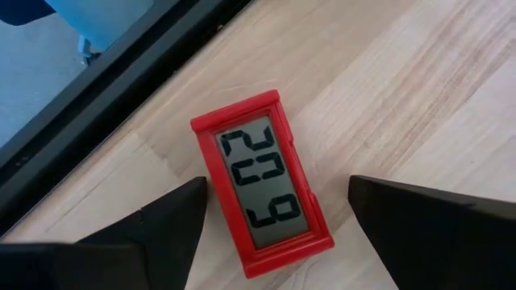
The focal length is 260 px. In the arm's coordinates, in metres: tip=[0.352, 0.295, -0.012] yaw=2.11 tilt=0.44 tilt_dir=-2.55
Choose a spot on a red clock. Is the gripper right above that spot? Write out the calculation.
Red clock: at (262, 181)
Spot straight below the gripper: (282, 188)
Gap right in the picture: about -0.008 m
Gap up in the picture: about 0.004 m
Picture right, in the arm's axes = (cos(yaw), sin(yaw)) = (cos(2.11), sin(2.11)) = (-0.513, 0.858)
Picture up, in the arm's axes = (-sin(yaw), cos(yaw)) = (-0.858, -0.513)
Move = gap right * picture right + gap up * picture up = -0.008 * (-0.513, 0.858) + 0.004 * (-0.858, -0.513) = (0.001, -0.009) m
Goal = tip + move = (0.352, 0.295) + (0.001, -0.009) = (0.353, 0.286) m
Distance to move = sqrt(0.001^2 + (-0.009)^2) = 0.009 m
Lined up (within 0.02 m)? 0.009 < 0.02, so yes
